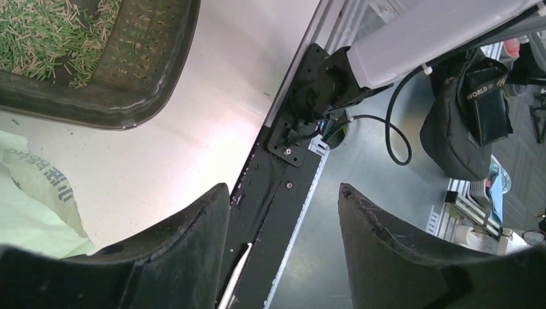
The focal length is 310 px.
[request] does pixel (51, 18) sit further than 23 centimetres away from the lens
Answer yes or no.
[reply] yes
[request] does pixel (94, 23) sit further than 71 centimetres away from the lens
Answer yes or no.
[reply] no
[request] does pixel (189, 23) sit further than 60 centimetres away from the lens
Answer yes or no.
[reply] no
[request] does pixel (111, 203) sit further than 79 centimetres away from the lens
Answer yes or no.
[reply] no
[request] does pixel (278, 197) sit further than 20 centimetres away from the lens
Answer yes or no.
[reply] yes
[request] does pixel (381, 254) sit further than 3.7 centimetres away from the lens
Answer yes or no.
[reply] yes
